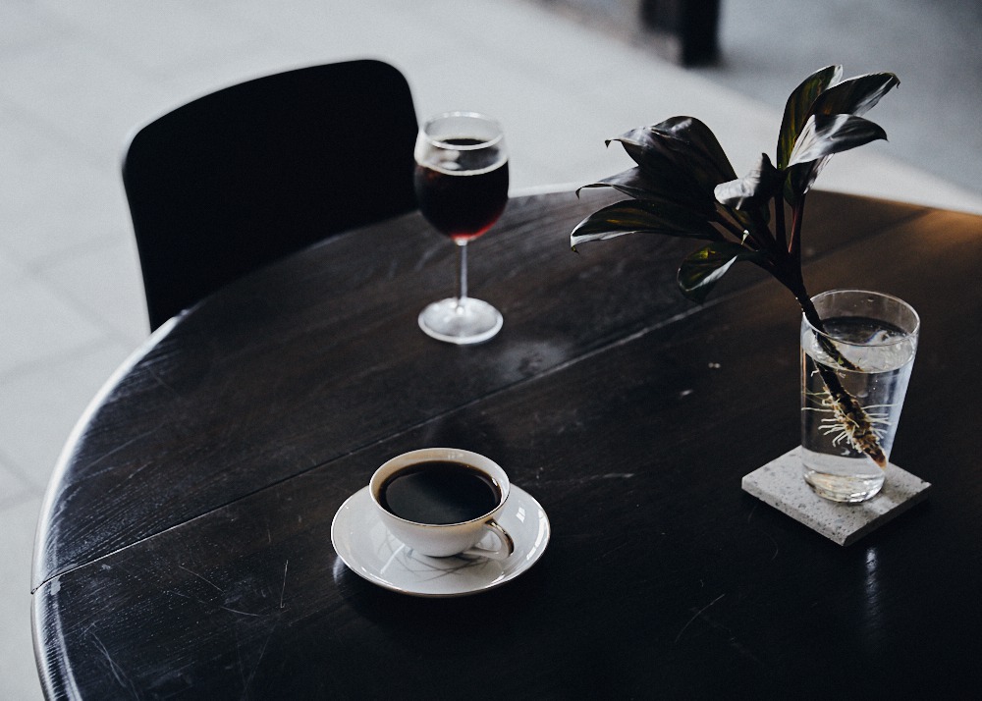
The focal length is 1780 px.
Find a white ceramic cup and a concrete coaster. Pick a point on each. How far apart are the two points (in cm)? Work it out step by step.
White ceramic cup: pixel (447, 531), depth: about 117.9 cm
Concrete coaster: pixel (827, 512), depth: about 125.0 cm
Gap across the image: about 26.5 cm
Depth gap = 125.0 - 117.9 = 7.1 cm
Total distance = sqrt(gap across the image^2 + depth gap^2) = sqrt(26.5^2 + 7.1^2) = 27.4 cm
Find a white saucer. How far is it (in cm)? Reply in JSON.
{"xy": [429, 570], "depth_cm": 120.1}
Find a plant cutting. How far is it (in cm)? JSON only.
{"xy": [750, 207], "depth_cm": 108.8}
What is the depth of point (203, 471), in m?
1.318
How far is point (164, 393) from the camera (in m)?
1.409
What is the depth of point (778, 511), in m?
1.269
